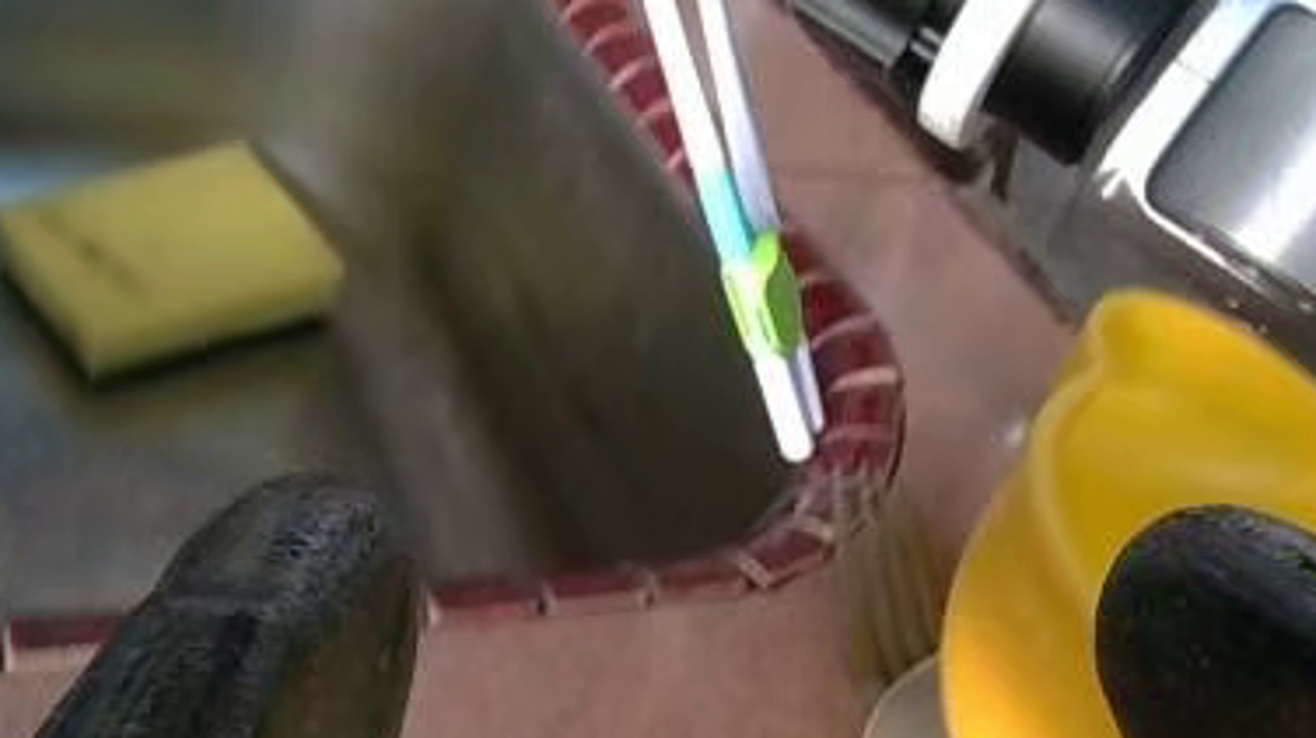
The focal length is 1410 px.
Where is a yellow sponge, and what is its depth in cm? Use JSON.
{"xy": [169, 257], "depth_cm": 45.3}
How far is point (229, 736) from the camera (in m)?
0.067
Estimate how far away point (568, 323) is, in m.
0.414
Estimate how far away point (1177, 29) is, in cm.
26.5
